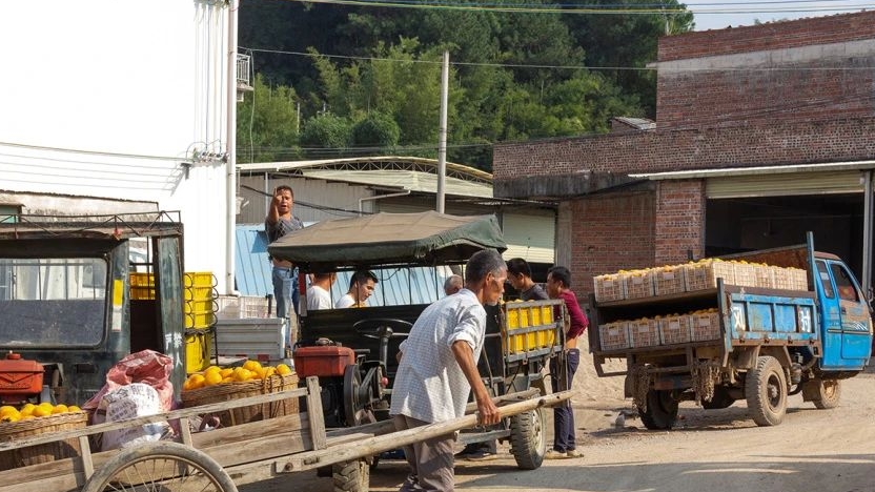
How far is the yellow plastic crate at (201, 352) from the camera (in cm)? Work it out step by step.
Opposite edges: (199, 332), (199, 371)
Real size ≈ 33.8 cm
Size in pixels = 371 − 332 = 39 px
Focal length ≈ 1260 px
Distance = focal length × real size / size in pixels = 1260 × 33.8 / 39 = 1092.0 cm
